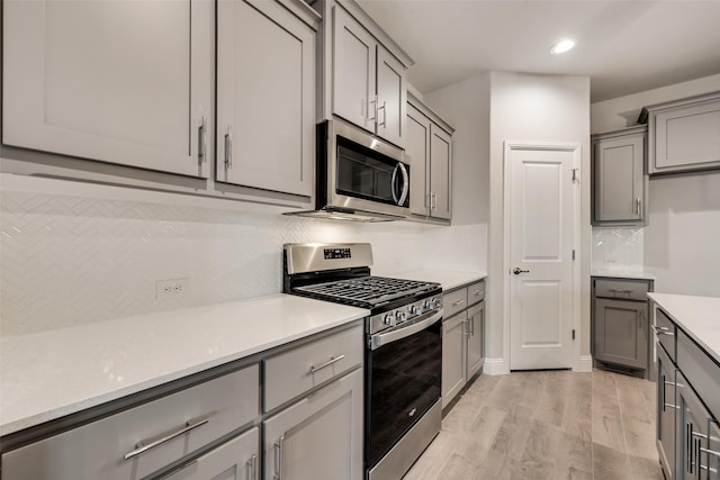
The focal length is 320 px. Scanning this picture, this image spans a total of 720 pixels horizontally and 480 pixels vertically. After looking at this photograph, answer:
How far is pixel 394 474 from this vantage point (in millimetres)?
1588

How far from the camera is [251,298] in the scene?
165 centimetres

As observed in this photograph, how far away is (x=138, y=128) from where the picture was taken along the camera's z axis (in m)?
0.96

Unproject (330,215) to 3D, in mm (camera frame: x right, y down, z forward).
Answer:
(-177, -147, 1886)

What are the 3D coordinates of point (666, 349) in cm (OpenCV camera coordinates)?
(143, 51, 148)

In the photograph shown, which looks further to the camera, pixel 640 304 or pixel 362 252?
pixel 640 304

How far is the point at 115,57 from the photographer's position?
910mm

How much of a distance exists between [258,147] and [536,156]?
2.75 m

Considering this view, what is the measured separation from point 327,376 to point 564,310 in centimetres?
278

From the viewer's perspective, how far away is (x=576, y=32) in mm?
2438

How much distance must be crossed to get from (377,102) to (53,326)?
1.80 meters

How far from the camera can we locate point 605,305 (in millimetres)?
3066

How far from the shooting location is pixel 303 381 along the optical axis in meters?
1.11

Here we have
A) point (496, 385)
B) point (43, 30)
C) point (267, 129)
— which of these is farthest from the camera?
point (496, 385)

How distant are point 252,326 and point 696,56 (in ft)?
13.5

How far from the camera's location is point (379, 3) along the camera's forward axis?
7.13 feet

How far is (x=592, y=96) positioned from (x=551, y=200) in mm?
1489

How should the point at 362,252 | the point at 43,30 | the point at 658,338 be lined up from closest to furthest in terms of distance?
the point at 43,30
the point at 658,338
the point at 362,252

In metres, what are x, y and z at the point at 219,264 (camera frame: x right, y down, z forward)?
(-0.68, 0.12, 1.53)

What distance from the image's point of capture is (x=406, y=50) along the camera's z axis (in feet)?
8.98

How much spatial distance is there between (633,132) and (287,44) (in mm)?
3503

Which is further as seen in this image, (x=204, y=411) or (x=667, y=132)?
(x=667, y=132)

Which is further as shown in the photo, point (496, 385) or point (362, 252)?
point (496, 385)
